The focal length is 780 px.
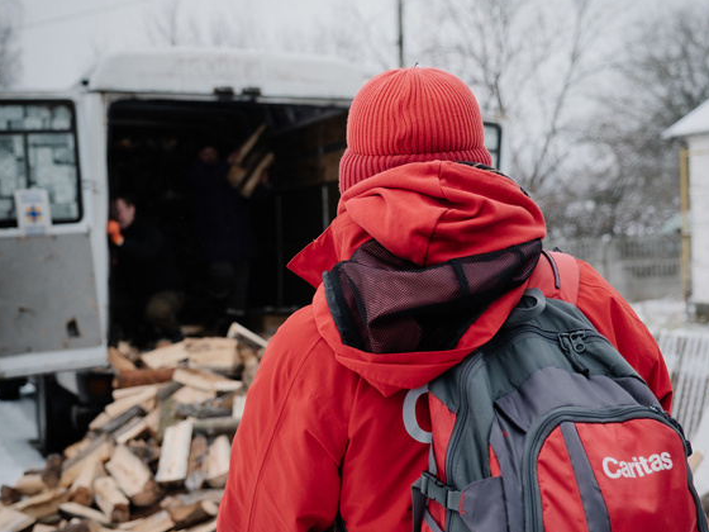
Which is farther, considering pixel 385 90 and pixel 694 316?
pixel 694 316

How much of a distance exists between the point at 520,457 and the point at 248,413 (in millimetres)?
556

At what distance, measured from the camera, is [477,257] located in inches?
51.4

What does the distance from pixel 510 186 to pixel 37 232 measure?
5.21 m

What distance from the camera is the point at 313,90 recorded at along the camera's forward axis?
668 centimetres

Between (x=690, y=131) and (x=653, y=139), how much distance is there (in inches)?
478

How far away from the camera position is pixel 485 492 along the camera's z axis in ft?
3.96

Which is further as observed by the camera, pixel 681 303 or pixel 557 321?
pixel 681 303

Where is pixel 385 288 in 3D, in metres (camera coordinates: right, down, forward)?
(0.05, 0.04, 1.29)

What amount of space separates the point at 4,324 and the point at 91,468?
4.11 feet

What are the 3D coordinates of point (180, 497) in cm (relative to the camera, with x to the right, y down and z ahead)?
(-115, 153, 518)

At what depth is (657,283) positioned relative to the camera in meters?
20.6

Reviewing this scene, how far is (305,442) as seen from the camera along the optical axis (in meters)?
1.42

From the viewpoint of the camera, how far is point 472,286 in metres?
1.28

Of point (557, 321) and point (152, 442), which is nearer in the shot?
point (557, 321)

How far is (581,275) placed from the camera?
64.0 inches

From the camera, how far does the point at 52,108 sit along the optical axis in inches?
231

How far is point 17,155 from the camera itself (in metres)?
5.79

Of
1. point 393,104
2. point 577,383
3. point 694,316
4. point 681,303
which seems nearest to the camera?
point 577,383

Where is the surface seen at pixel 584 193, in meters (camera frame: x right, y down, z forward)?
(6.50, -2.07, 22.15)

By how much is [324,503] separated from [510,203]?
657 mm

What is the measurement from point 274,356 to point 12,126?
16.6ft

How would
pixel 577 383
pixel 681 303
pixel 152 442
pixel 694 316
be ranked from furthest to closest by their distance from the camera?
1. pixel 681 303
2. pixel 694 316
3. pixel 152 442
4. pixel 577 383
